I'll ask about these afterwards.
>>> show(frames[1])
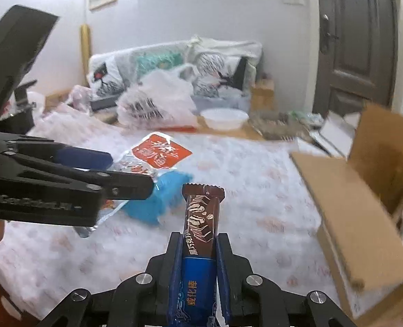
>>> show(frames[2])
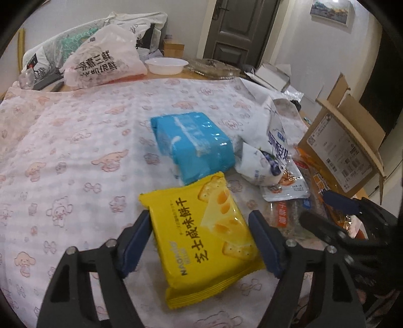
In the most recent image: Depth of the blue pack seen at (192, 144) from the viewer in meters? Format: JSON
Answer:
{"value_m": 0.151}
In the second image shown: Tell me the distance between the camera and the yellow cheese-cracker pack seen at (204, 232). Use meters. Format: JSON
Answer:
{"value_m": 0.101}
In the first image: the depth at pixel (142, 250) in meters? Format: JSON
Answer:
{"value_m": 0.231}
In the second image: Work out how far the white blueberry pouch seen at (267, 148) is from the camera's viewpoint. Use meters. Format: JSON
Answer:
{"value_m": 0.162}
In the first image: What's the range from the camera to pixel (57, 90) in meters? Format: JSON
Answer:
{"value_m": 1.750}
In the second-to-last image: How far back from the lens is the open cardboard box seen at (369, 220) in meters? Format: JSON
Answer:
{"value_m": 0.112}
